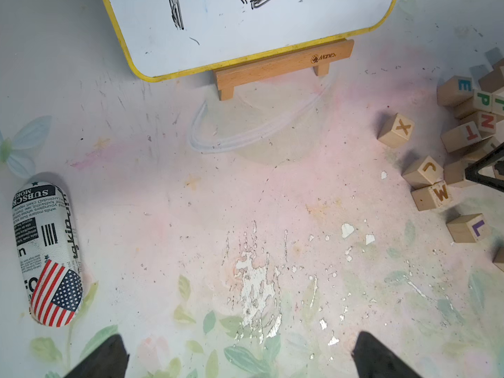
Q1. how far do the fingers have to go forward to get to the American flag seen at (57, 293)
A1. About 5.2 inches, forward only.

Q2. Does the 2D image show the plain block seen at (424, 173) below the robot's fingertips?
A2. No.

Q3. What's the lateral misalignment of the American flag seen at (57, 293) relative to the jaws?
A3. That's 8.1 inches left.

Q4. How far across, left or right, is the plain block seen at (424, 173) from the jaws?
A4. Probably 10.1 inches right.

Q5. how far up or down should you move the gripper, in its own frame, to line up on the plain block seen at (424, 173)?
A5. Move the gripper 0.9 inches down.

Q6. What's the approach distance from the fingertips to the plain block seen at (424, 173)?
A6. 9.6 inches more.

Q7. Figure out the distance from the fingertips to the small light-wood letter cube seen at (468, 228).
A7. 15.2 inches from the fingertips.

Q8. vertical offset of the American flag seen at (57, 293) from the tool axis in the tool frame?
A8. Move 4.6 inches down.

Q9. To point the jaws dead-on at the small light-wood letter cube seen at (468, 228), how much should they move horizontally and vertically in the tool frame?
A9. You'd move 12.3 inches right and 3.3 inches down.

